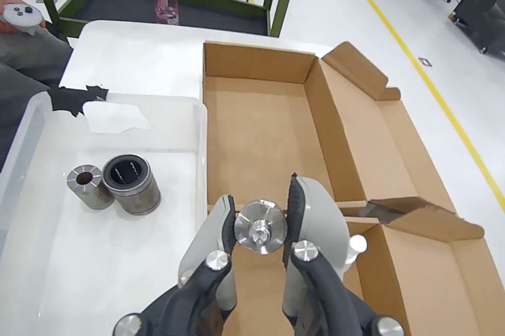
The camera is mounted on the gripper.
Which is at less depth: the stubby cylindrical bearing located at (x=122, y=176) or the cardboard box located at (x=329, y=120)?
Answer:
stubby cylindrical bearing
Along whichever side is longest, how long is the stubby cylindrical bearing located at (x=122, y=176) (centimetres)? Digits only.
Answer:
7.9
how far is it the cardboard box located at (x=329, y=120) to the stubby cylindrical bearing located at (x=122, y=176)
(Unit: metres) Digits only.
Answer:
0.328
